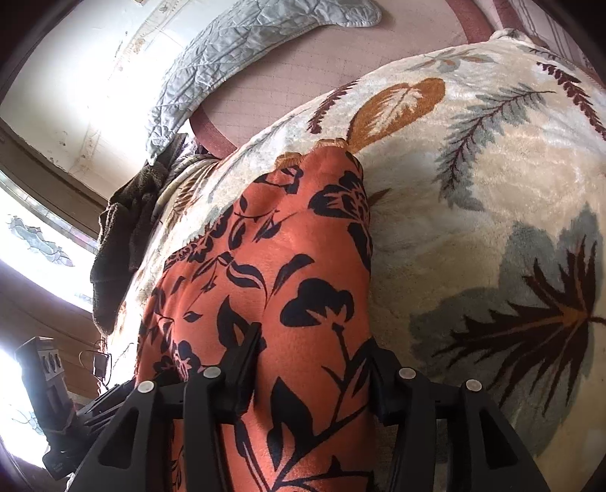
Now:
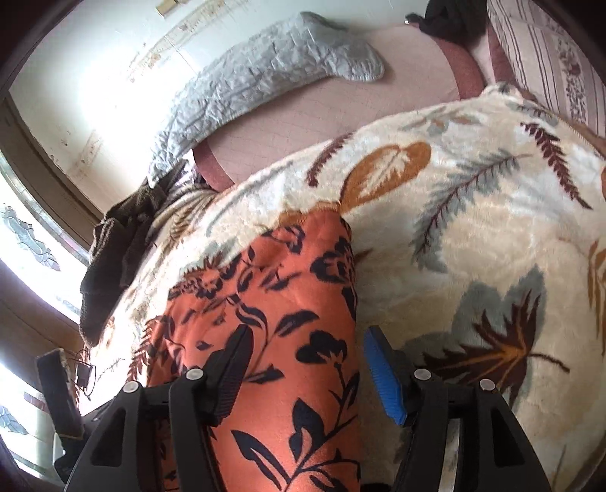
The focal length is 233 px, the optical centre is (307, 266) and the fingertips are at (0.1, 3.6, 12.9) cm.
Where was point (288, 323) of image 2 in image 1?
[282, 275]
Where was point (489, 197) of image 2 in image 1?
[519, 128]
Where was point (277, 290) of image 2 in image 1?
[270, 237]
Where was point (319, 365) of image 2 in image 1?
[309, 327]
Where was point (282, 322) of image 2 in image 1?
[278, 276]
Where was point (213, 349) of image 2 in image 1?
[203, 319]
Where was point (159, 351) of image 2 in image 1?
[149, 327]
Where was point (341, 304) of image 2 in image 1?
[347, 244]
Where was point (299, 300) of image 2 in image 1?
[293, 243]
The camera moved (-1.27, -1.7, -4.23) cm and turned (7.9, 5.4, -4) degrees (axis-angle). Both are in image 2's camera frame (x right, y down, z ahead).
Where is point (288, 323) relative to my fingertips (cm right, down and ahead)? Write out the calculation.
In image 1: (282, 275)
Lens distortion: small
Without the rotation = (282, 275) rotated by (-7.9, -5.4, 4) degrees = (257, 305)
Parallax in x = 257 - 288 = -31 px
Pixels from centre = 257 - 307 = -50 px
Depth = (focal length · move right - pixels from centre · move ahead) / parallax = (233 · (-1.27) - (-50) · (-4.23)) / (-31) = (-295.91 - 211.5) / (-31) = -507.41 / (-31) = 16.4 cm
Right of the camera = (x - centre x) · depth / focal length = (288 - 307) · 16.4 / 233 = -1.3 cm
Down from the camera = (y - centre y) · depth / focal length = (323 - 266) · 16.4 / 233 = 4.0 cm
From the fingertips = (right, down, depth) - fingertips = (-1.3, 4.0, 16.4) - (0.1, 3.6, 12.9) = (-1.4, 0.4, 3.5) cm
Would closing now pinch that exact spot? no
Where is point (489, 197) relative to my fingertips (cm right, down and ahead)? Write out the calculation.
In image 1: (519, 128)
Lens distortion: too large to triangulate
Estimated depth ≈ 18.2 cm
Right of the camera ≈ 19.1 cm
Down from the camera ≈ -7.3 cm
From the fingertips = (right, down, depth) - fingertips = (19.1, -7.3, 18.2) - (0.1, 3.6, 12.9) = (19.0, -10.9, 5.3) cm
Would closing now pinch that exact spot? no
